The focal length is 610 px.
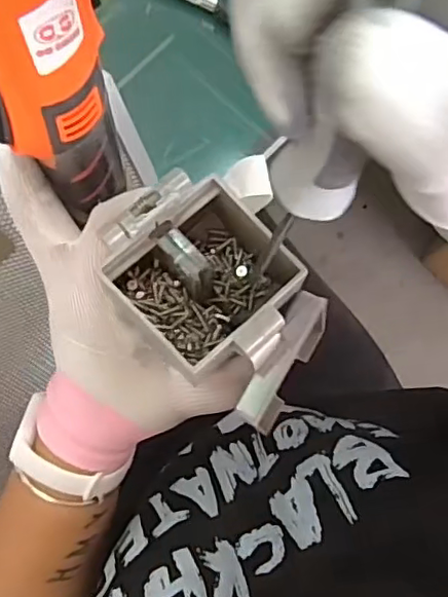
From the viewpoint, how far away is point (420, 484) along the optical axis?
0.929 ft

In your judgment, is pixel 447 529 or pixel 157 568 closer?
pixel 447 529

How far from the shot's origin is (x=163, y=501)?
35.0 centimetres

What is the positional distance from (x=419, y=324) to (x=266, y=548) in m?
0.634

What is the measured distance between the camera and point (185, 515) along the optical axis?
1.092ft

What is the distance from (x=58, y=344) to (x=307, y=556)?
0.531 ft

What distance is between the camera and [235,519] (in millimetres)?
337

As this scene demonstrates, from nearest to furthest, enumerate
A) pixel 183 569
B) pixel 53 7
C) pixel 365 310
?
1. pixel 53 7
2. pixel 183 569
3. pixel 365 310

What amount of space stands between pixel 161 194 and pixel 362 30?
0.147m

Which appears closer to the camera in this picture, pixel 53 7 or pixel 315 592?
pixel 53 7

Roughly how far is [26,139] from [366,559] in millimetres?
232

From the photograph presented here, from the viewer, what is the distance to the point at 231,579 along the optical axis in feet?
0.997

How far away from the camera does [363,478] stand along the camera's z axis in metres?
0.290

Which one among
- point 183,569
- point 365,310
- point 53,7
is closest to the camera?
point 53,7

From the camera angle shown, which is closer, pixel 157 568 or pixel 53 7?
pixel 53 7

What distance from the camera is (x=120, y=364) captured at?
0.909 feet

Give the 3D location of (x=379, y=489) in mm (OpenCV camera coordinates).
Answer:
(78, 97, 290)

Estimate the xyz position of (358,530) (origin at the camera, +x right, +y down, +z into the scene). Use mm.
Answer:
(66, 116, 284)

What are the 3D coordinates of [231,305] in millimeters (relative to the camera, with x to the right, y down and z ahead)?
(4, 5, 270)

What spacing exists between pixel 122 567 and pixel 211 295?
163mm

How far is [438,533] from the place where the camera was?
25.8 centimetres

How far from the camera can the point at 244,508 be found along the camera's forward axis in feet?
1.120

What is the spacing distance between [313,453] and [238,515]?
6.0 cm
